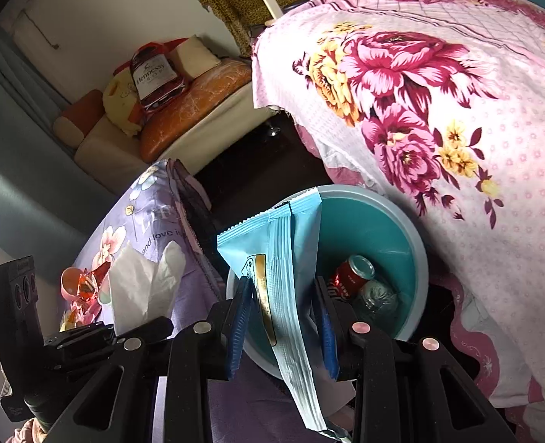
How far away does the pink flowered bedspread seen at (457,132) sit from the point where this was shot? roughly 14.1 centimetres
How far away does pixel (369,72) sit from the point where this was shot? roughly 20.9 centimetres
How far away does pixel (285,331) sit from the point where this was shot? roughly 9.1 centimetres
How far away does the light-blue foil snack wrapper seen at (281,269) sit from the point where this was shot? roughly 10.2 centimetres
How far away does the red soda can seen at (352,277) sit from the point where this was shot? roughly 36.1 centimetres
How far away does pixel (163,88) sit from the point where this was shot? roughly 97.8 centimetres
What distance separates pixel (458,83) from the camera? roughly 12.8 centimetres
